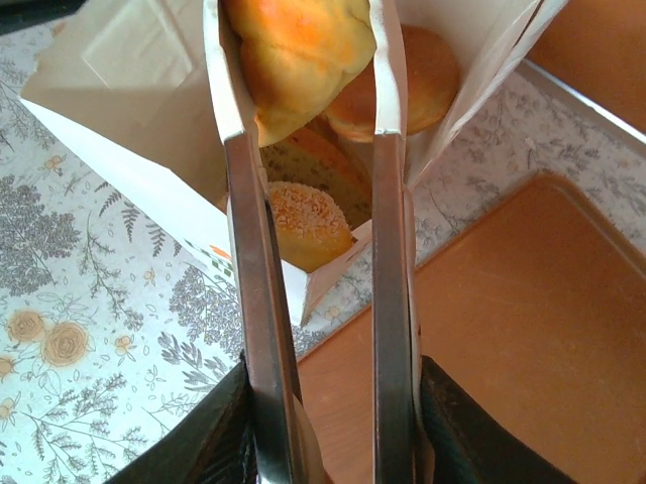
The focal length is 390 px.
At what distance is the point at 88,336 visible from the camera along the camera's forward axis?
357 millimetres

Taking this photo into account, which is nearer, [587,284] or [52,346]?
[52,346]

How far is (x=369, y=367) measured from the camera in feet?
1.17

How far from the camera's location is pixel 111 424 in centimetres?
33.8

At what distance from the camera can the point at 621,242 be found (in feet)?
1.31

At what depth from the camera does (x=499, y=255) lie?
39.3cm

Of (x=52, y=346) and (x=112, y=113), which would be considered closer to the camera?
(x=112, y=113)

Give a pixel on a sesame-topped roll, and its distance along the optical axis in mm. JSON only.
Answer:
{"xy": [303, 227], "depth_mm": 161}

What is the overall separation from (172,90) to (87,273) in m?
0.27

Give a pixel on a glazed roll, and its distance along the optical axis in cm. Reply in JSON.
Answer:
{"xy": [429, 76], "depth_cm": 17.6}

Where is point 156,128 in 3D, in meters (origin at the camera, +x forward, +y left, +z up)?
(0.188, 0.081, 0.057)

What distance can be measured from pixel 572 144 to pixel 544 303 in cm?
19.1

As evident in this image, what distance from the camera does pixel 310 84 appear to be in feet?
0.39

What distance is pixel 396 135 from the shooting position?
3.55 inches

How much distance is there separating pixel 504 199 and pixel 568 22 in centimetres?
21.7

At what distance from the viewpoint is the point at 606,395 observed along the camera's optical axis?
1.182 feet

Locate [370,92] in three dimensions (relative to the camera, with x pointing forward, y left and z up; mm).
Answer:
(172, -20, 67)

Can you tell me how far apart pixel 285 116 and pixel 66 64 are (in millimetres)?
81

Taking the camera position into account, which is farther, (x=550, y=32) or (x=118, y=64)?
(x=550, y=32)
